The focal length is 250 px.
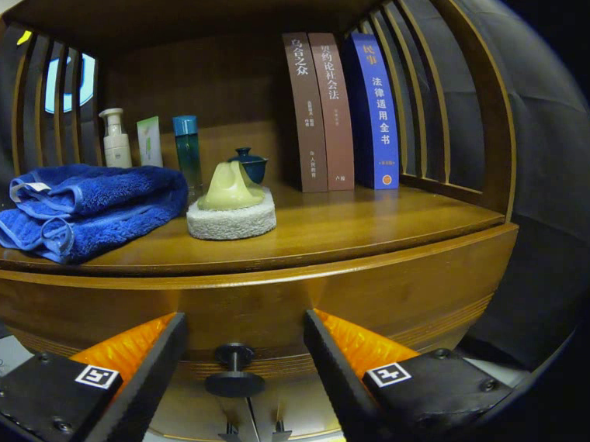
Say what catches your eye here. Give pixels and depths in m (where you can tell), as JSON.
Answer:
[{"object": "dark round knob", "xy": [234, 372]}, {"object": "countertop", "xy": [363, 223], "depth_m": 0.202}, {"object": "teal bottle", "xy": [188, 150], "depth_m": 0.352}, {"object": "dark blue lidded cup", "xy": [249, 164]}, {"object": "drawer", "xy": [380, 298], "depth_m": 0.143}, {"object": "round white sponge", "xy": [232, 223], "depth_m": 0.176}]

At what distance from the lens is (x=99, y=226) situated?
0.487 ft

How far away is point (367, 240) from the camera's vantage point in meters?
0.167

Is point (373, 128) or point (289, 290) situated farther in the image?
point (373, 128)

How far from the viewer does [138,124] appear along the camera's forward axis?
32.8cm

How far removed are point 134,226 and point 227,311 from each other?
12.2cm

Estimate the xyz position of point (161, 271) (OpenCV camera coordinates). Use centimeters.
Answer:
(-7.9, 3.6, 13.6)

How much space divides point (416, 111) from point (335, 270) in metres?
0.304

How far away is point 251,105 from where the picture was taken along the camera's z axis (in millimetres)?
422

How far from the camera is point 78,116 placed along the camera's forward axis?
27.9 cm

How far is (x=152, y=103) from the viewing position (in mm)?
384

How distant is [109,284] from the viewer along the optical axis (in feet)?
0.372

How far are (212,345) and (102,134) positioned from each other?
1.613 feet

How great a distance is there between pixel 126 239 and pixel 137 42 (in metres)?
0.470

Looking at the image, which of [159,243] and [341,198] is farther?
[341,198]

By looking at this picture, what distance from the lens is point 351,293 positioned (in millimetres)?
137

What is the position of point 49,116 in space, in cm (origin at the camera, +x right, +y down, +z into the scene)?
(-34.6, -17.9, 20.4)

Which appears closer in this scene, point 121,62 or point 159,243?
point 159,243
